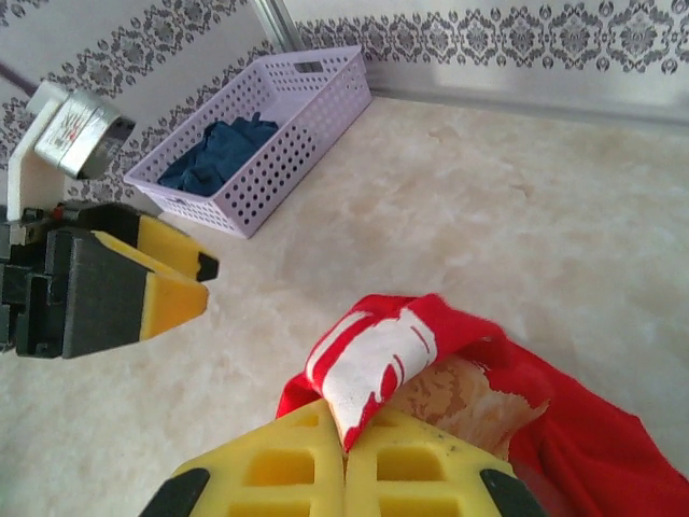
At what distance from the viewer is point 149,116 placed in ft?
2.247

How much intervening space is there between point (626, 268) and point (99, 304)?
0.365 m

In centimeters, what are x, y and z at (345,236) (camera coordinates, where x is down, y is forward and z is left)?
(-3.1, 48.8, 0.0)

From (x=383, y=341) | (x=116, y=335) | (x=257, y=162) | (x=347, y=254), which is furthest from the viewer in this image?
(x=257, y=162)

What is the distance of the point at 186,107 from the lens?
72.1 centimetres

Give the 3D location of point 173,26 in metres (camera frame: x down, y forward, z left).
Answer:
(-0.375, 0.665, 0.271)

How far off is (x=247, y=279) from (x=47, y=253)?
315 millimetres

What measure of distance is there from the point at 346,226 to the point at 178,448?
0.286 metres

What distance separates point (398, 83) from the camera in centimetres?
67.1

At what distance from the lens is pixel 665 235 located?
337 millimetres

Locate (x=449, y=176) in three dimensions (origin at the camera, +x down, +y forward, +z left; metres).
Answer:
(-0.099, 0.484, -0.120)

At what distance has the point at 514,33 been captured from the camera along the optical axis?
483 mm

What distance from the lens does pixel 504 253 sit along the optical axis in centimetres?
38.7

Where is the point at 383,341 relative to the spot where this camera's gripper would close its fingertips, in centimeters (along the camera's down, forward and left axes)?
(-1.9, -0.5, -0.8)

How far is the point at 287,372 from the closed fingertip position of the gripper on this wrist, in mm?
315

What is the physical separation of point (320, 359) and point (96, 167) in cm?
21.2

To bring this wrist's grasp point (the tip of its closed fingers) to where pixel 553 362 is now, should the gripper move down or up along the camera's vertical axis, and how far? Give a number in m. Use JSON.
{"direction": "down", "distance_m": 0.038}

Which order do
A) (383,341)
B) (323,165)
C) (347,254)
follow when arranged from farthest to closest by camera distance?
(323,165) > (347,254) > (383,341)

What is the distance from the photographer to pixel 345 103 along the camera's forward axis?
2.037ft

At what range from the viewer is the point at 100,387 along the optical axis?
0.484m

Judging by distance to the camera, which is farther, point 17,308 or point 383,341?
point 17,308

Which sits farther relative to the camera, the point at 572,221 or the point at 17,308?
the point at 572,221

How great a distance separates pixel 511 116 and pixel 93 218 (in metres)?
0.462

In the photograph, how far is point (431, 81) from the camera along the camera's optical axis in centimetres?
62.3

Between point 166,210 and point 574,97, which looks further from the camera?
point 166,210

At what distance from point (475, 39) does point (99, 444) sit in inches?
24.74

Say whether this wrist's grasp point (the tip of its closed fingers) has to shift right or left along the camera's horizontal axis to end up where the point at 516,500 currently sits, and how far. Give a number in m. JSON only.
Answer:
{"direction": "right", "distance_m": 0.022}
